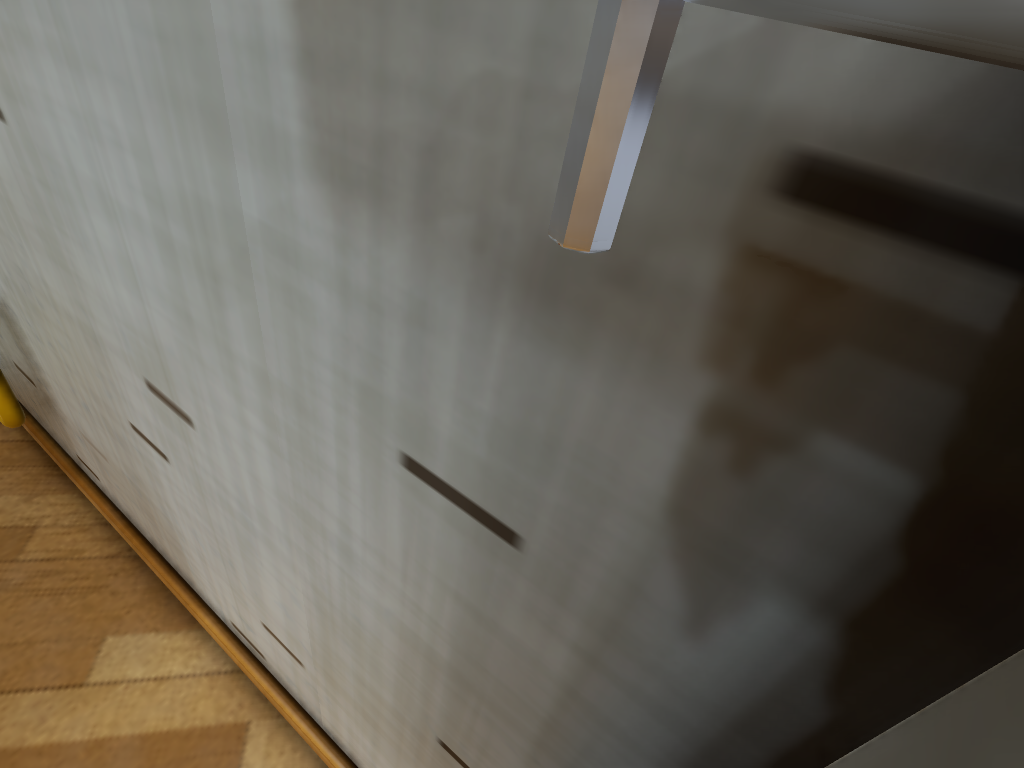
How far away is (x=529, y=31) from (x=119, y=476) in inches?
28.83

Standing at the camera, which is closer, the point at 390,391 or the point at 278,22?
the point at 278,22

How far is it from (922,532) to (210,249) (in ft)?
0.934

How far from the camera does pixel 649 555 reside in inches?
6.44

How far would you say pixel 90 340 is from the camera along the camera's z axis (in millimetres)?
439

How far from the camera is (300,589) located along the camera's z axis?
39.7cm

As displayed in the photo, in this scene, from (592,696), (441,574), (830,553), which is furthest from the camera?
(441,574)

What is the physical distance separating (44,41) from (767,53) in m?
0.335

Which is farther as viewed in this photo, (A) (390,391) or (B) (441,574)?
(B) (441,574)

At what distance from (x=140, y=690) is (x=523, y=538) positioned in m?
0.661

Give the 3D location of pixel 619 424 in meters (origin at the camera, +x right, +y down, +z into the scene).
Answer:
(0.031, 0.012, 0.148)

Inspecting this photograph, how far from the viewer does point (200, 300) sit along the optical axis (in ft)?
0.906

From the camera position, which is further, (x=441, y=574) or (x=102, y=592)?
(x=102, y=592)

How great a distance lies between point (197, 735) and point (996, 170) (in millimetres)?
779

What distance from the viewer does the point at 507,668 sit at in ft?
0.832

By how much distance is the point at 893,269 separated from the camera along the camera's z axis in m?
0.095

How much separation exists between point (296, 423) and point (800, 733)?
9.78 inches

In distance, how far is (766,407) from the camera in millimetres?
121

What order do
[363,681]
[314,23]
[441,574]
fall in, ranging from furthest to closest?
[363,681] → [441,574] → [314,23]

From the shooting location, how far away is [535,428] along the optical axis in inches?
6.64

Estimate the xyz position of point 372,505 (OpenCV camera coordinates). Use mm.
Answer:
(-71, 62, 262)

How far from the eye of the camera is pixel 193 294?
27.8 cm

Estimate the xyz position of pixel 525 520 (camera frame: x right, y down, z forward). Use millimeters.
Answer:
(5, 51, 193)
